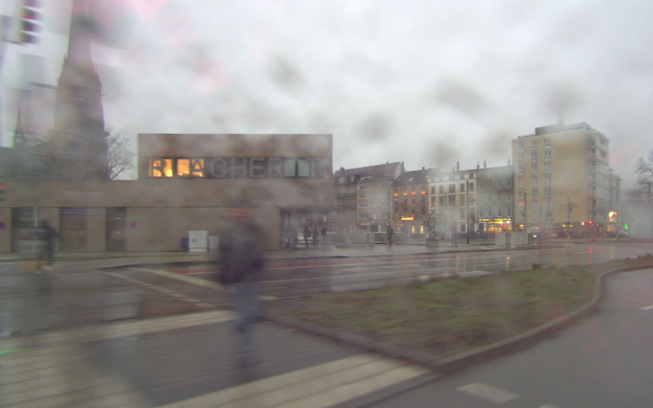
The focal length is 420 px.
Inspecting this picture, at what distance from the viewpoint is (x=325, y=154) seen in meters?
28.4

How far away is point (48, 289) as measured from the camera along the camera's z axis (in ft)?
45.4

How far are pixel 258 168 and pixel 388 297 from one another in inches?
853

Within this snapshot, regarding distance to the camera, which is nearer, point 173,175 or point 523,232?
point 173,175

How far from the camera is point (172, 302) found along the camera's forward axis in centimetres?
2762

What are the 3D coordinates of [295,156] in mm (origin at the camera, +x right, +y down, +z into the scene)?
(-2045, -3048, 28613)

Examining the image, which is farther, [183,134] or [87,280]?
[183,134]

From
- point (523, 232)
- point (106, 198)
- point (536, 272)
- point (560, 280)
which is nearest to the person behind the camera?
point (560, 280)

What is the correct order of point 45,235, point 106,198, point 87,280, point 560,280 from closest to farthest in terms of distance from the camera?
point 87,280 → point 560,280 → point 45,235 → point 106,198

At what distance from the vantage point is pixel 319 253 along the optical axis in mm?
23480

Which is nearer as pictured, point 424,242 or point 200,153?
point 200,153

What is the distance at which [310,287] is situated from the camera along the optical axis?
8.88 meters

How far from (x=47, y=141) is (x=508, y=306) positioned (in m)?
7.42

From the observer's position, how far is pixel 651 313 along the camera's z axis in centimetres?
715

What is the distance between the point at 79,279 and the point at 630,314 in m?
8.31

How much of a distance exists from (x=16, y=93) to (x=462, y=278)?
9840mm

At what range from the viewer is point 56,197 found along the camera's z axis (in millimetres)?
27902

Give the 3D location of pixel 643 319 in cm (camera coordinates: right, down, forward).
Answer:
(513, 179, 662)

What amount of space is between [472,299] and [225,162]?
23.1 metres

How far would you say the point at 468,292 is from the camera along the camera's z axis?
880cm

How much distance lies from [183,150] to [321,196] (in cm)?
959

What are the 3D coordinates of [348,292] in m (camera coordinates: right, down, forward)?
(0.44, 1.70, 8.37)

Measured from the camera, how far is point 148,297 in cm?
2760
